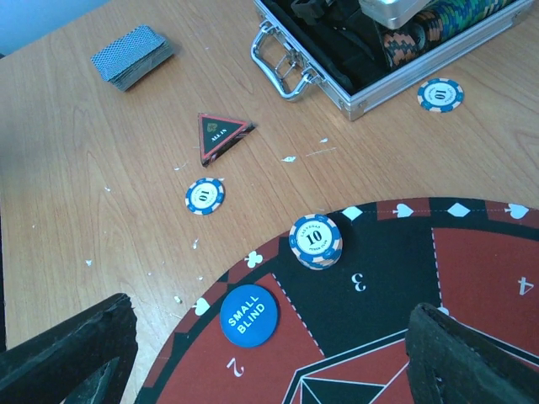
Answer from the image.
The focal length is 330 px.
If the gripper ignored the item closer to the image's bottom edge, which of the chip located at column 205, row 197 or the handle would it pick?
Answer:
The handle.
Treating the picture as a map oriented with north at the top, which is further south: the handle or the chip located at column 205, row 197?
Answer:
The chip.
